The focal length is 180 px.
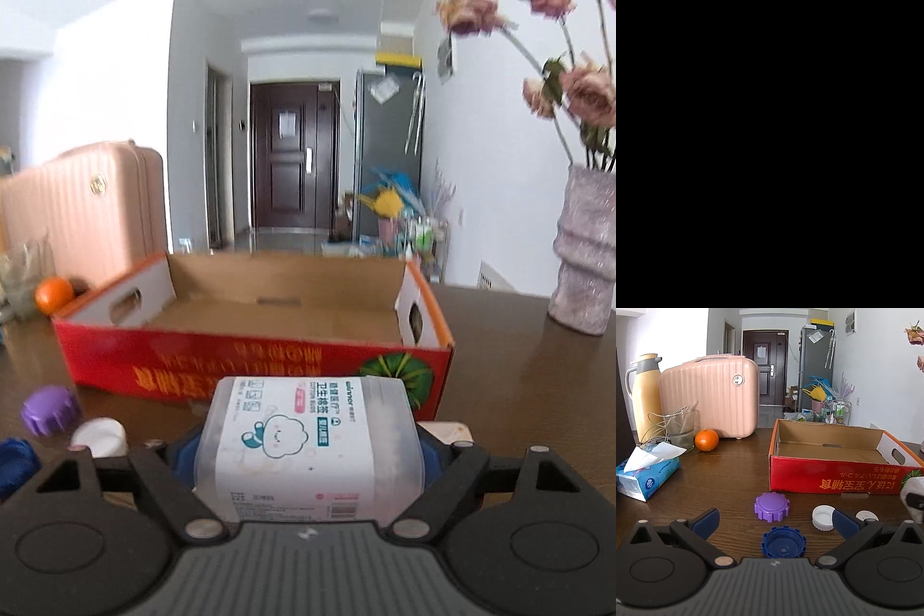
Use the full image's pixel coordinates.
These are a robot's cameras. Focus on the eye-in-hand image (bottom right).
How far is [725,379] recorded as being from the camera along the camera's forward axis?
0.42 meters

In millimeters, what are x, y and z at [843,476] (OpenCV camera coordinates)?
(123, 24, 282)

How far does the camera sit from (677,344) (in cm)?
206.5

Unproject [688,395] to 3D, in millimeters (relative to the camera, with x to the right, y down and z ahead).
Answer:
(-234, -191, 441)

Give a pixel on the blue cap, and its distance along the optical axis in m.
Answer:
(783, 545), 0.204 m

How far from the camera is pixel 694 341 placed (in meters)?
2.06

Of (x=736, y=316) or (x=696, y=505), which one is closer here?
(x=696, y=505)

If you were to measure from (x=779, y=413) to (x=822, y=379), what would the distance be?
5.569ft

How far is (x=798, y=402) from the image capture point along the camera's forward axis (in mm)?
3070

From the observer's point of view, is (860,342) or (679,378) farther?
(860,342)

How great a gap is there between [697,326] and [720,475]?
9.210 ft

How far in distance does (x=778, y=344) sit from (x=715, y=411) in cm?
448.8

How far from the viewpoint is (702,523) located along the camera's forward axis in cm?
10.7

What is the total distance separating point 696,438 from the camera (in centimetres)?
43.0

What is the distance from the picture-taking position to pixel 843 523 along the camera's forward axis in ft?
0.37

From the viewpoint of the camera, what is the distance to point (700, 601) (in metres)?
0.04

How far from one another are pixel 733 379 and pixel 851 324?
214.9cm
